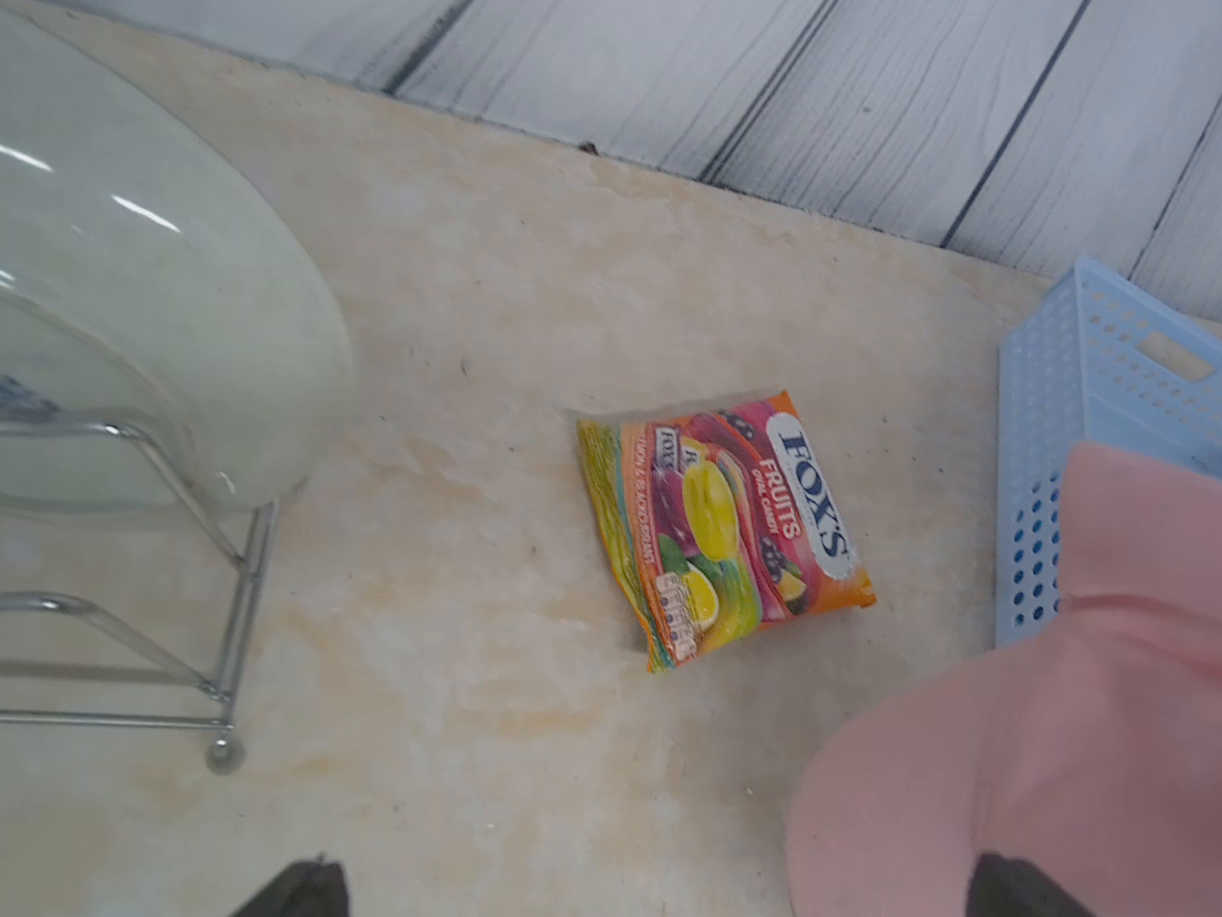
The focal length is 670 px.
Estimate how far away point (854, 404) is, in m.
0.459
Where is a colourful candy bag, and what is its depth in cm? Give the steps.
Position in the image: (726, 535)
Edge pixels: (690, 414), (758, 628)
Size in pixels = sqrt((758 - 690)^2 + (628 - 414)^2) = 225 px
Real size ≈ 11.3 cm
Distance from the camera = focal length * real size / size in pixels = 670 * 11.3 / 225 = 33.6 cm
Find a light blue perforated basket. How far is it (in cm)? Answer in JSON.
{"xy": [1118, 374], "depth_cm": 52.8}
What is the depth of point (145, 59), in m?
0.352
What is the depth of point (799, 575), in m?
0.358
